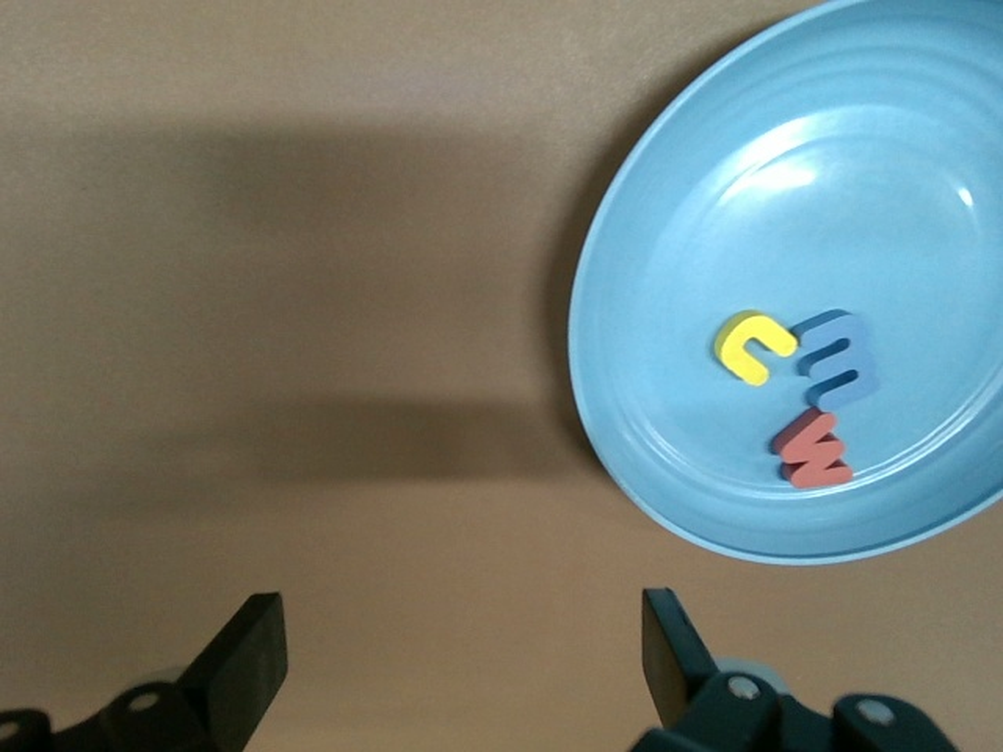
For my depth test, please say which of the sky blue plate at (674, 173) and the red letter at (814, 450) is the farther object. the red letter
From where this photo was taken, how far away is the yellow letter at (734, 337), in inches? ~8.5 inches
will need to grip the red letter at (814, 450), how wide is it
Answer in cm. ~2.4 centimeters
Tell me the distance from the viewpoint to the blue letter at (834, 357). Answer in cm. ~22.0 centimeters
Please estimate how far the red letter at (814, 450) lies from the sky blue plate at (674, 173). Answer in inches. ~4.8 inches
